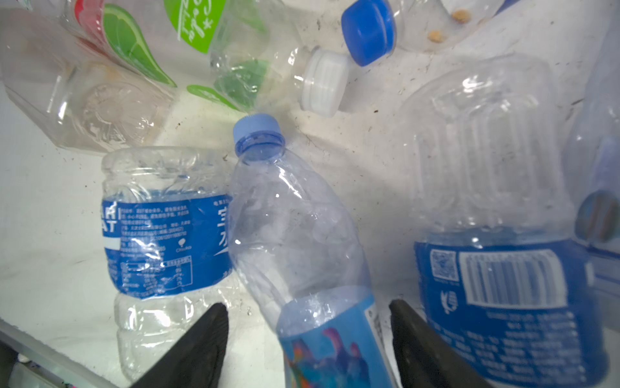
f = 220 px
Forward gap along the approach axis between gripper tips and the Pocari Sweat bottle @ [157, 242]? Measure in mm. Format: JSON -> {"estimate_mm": 25}
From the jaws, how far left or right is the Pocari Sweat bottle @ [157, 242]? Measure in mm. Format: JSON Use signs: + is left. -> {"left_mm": 73}
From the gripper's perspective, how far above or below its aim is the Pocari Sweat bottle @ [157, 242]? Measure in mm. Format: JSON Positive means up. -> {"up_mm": 16}
